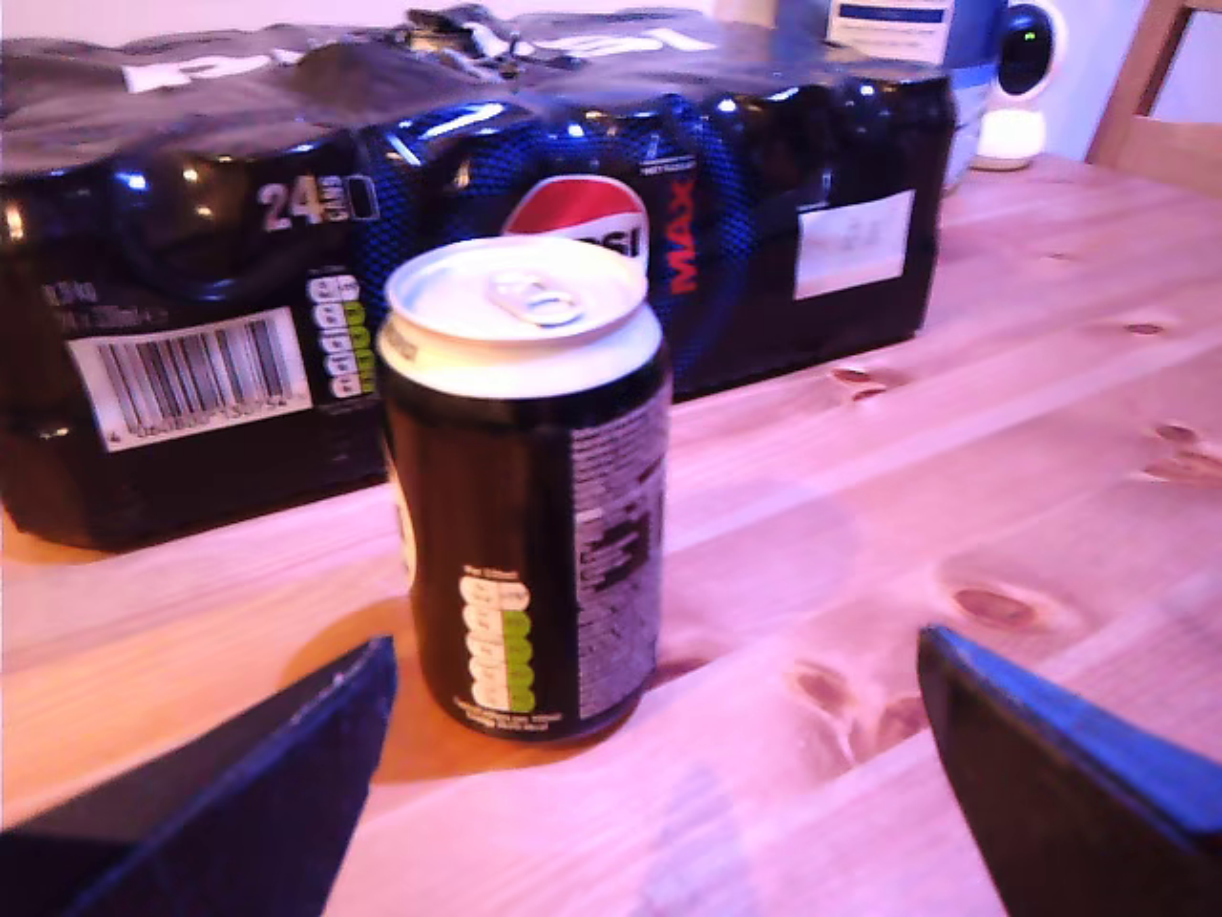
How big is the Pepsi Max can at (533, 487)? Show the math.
True size ≈ 12.0 cm
Edges: (514, 238), (552, 737)
Size in pixels = √((552 − 514)² + (737 − 238)²) = 500 px
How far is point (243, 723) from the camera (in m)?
0.10
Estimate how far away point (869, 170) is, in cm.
36.1
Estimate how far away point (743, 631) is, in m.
0.26
